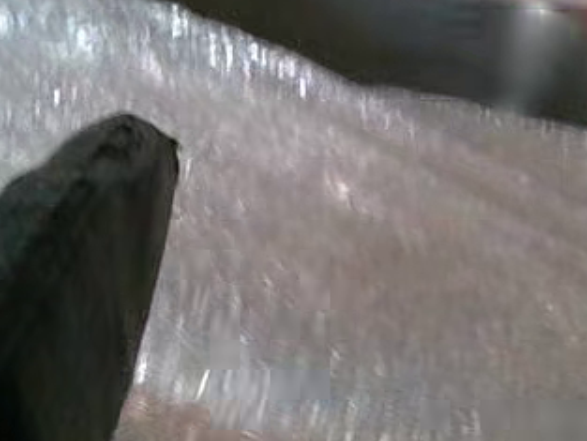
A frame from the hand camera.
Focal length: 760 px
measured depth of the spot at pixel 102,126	0.095 meters
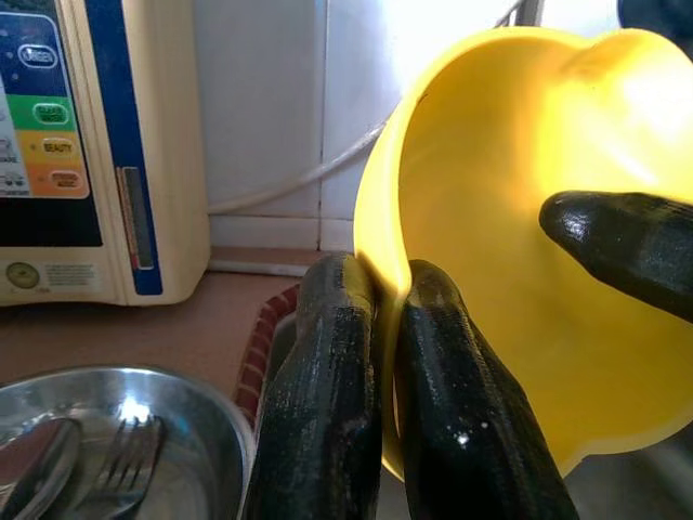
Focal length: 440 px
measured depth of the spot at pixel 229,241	0.466 meters
